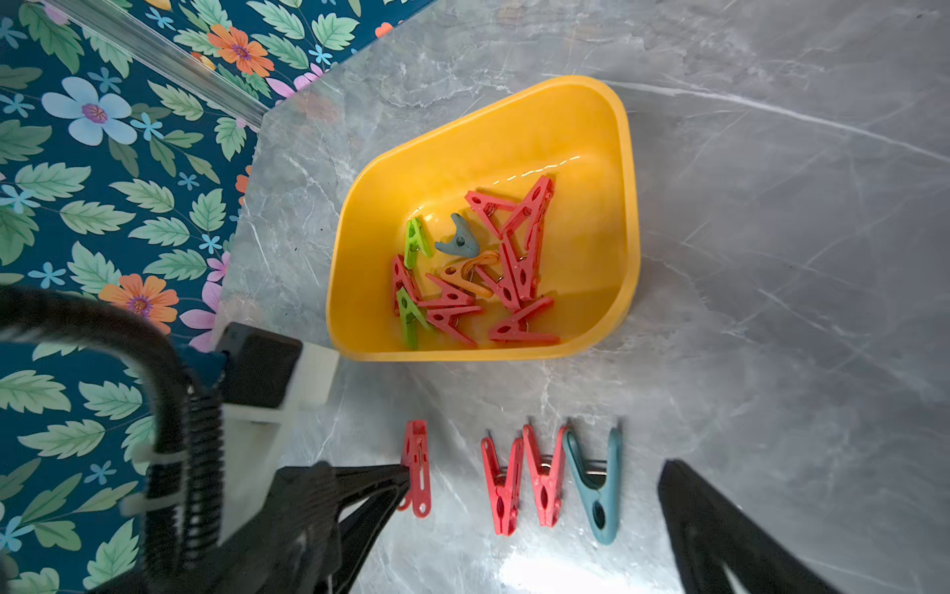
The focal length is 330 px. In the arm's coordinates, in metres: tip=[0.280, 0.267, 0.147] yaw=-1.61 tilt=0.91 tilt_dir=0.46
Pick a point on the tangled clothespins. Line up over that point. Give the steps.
Tangled clothespins: pixel (507, 256)
Spot straight below the gripper: (606, 438)
Offset right in the picture ≈ -0.060 m
Offset up in the picture ≈ 0.121 m
Picture right, in the arm's axes = (cos(yaw), sin(yaw)) = (cos(-1.61), sin(-1.61)) = (-0.039, -0.999)
Picture up, in the arm's axes = (-sin(yaw), cos(yaw)) = (0.999, -0.039)
Move = offset right × picture right + offset up × picture up = -0.060 × (-0.039, -0.999) + 0.121 × (0.999, -0.039) = (0.123, 0.055) m
Target = tip + move = (0.280, 0.267) + (0.123, 0.055) = (0.403, 0.322) m
Length of the move = √(0.123² + 0.055²) = 0.135 m
Lined up before moving (within 0.02 m)? 0.135 ≥ 0.02, so no
